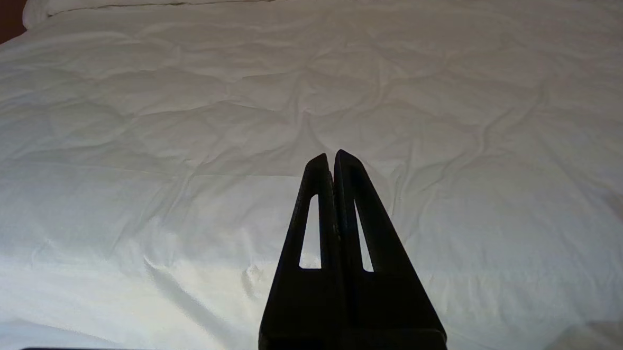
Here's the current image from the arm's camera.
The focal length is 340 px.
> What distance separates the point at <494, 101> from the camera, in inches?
24.8 inches.
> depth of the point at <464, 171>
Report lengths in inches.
19.6 inches.
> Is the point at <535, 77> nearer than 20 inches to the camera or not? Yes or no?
No.
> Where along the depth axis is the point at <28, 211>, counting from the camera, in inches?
17.7 inches.
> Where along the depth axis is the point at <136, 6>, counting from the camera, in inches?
40.1 inches.
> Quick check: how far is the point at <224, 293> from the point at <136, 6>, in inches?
38.9 inches.
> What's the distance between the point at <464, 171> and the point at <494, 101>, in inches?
8.5 inches.
